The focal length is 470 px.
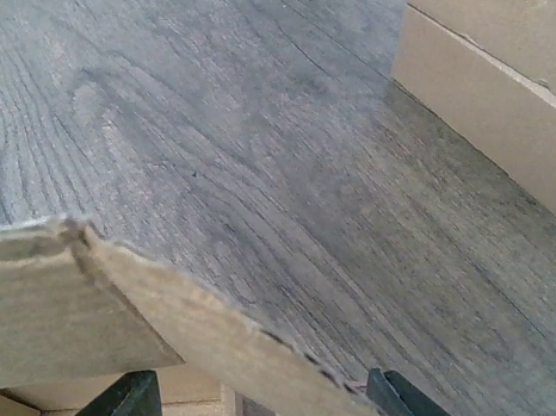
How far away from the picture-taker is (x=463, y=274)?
10.59 inches

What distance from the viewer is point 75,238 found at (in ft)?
0.202

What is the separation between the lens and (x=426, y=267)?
0.272m

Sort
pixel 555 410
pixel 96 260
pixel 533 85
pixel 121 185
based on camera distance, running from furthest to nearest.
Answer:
pixel 121 185
pixel 533 85
pixel 555 410
pixel 96 260

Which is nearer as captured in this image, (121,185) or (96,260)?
(96,260)

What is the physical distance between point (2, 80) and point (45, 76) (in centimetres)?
3.7

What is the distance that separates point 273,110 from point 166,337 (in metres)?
0.295

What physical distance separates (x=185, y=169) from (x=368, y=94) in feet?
0.492

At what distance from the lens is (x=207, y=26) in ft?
1.377

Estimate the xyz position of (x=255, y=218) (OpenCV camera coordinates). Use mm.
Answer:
(-14, 7, 295)

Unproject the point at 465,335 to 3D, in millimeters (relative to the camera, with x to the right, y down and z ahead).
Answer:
(99, 68, 248)

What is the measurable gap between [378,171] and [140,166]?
164mm

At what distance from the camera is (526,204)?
297 mm

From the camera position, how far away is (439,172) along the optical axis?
314mm

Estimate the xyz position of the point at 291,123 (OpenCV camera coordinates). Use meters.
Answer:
(0.010, -0.062, 0.345)

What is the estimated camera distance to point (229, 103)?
35.9 centimetres

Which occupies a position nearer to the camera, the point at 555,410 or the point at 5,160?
the point at 555,410

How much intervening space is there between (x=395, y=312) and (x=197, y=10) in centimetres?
33.1

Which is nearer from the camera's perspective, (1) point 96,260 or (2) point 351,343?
(1) point 96,260

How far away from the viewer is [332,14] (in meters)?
0.425

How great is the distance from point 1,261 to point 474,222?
0.277m

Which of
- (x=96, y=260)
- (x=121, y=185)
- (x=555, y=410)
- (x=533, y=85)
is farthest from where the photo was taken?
(x=121, y=185)

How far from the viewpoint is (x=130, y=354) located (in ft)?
0.272
